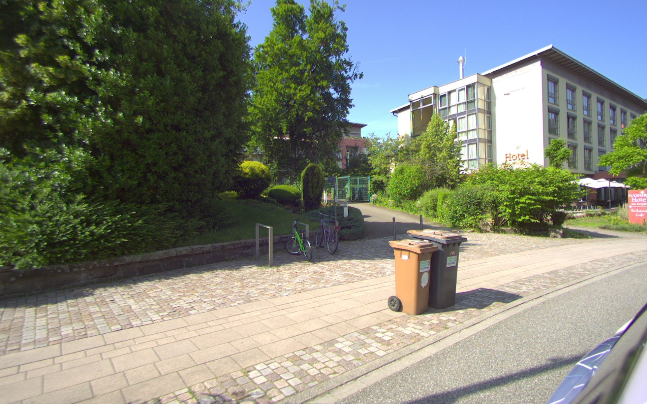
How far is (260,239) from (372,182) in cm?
2029

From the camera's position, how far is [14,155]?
6451 millimetres

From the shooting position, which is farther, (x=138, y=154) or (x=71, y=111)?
(x=138, y=154)

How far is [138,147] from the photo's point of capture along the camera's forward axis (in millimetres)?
6927

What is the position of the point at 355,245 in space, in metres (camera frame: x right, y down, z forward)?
(1.16, 1.45, 10.66)

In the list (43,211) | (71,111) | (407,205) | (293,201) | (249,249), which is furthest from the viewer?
(407,205)

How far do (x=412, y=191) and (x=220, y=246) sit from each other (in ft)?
53.8

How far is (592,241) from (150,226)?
49.7 ft

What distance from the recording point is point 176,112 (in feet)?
23.8

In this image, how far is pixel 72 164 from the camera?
618cm

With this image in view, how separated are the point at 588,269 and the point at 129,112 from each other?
1063cm

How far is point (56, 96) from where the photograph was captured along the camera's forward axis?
610 cm

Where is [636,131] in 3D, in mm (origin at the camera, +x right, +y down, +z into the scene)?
(27682, -5638, 29191)

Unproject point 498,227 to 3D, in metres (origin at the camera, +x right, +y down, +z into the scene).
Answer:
(8.07, 1.27, 15.06)

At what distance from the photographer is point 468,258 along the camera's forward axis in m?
8.60

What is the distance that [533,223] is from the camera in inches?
619

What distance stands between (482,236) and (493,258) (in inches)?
184

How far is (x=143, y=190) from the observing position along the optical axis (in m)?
7.26

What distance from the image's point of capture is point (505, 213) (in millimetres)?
15020

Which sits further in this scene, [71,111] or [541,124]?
[541,124]

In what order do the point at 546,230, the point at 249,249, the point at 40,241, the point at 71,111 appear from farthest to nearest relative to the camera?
the point at 546,230, the point at 249,249, the point at 71,111, the point at 40,241

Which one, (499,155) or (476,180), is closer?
(476,180)

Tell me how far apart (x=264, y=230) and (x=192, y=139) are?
3150 millimetres
